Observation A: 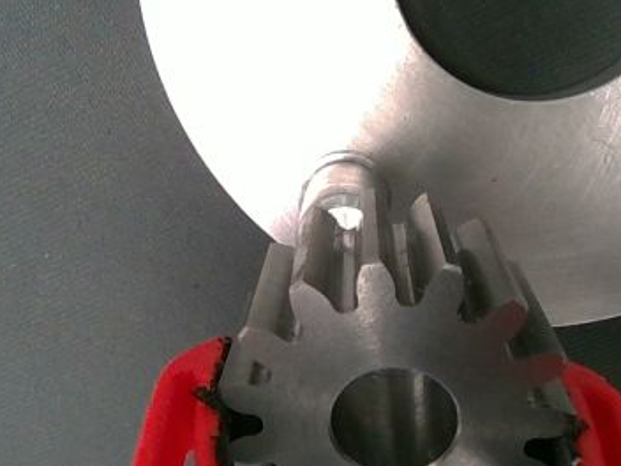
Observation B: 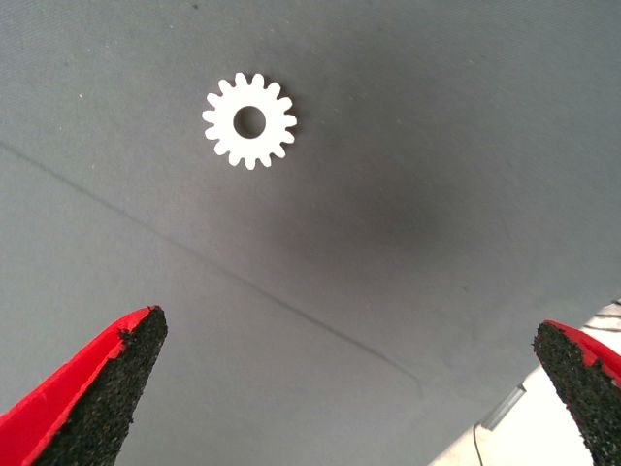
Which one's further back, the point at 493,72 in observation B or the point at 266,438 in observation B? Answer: the point at 266,438 in observation B
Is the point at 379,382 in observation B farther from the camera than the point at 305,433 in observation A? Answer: yes
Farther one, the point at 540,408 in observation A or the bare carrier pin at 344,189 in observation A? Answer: the bare carrier pin at 344,189 in observation A
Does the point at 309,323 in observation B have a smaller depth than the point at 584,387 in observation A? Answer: no
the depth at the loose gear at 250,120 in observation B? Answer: 176mm
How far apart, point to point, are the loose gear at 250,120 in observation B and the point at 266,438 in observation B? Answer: 223mm
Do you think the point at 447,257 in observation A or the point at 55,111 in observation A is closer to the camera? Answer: the point at 447,257 in observation A
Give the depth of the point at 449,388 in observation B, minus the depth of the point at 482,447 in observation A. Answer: 179mm
